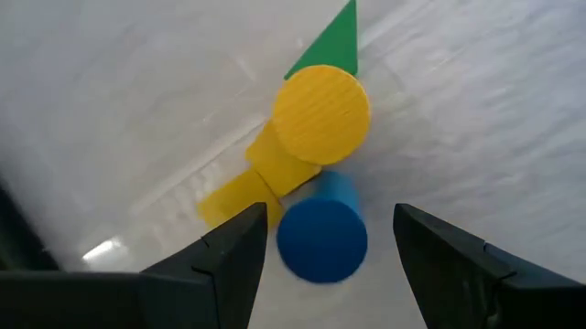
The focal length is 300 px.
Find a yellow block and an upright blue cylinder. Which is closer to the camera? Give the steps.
Yellow block: pixel (247, 183), depth: about 14.6 cm
Upright blue cylinder: pixel (322, 239), depth: about 9.3 cm
Comparison: 9.3 < 14.6
Closer: upright blue cylinder
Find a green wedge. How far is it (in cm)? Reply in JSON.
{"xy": [330, 46], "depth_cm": 12.7}
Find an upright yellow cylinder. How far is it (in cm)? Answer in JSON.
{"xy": [321, 115], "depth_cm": 9.7}
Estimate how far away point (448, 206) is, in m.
0.15
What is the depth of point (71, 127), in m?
0.17
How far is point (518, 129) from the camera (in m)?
0.14
